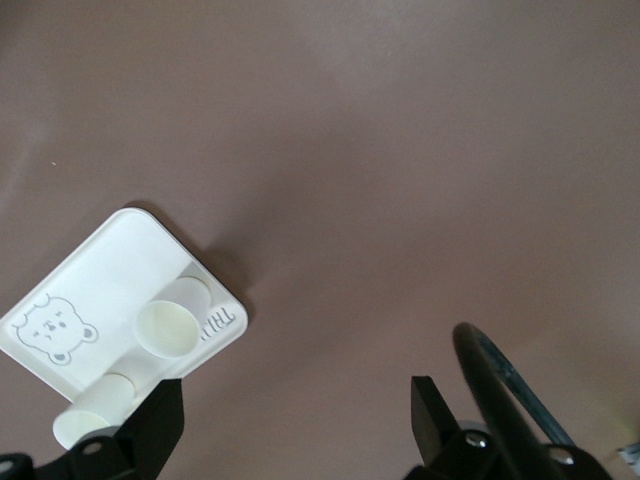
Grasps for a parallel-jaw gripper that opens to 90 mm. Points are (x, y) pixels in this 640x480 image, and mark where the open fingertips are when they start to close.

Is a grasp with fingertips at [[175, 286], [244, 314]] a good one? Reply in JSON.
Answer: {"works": false, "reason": "slips"}

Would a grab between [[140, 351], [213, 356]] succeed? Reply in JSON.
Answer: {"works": false, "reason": "slips"}

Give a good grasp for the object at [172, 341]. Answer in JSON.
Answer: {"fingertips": [[135, 311], [207, 338]]}

